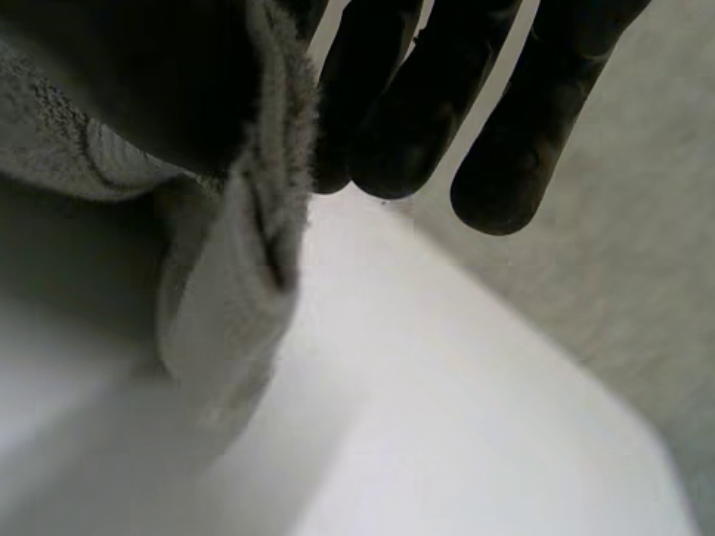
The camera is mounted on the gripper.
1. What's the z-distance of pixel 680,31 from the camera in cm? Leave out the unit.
56.5
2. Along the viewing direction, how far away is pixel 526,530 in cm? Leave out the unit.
35.7
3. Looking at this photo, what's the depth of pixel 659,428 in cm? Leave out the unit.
67.1
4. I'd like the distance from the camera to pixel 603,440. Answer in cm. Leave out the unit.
54.7
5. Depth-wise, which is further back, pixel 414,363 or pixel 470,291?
pixel 470,291
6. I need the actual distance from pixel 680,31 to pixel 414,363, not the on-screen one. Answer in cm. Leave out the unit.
42.0
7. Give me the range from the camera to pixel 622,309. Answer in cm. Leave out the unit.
64.8
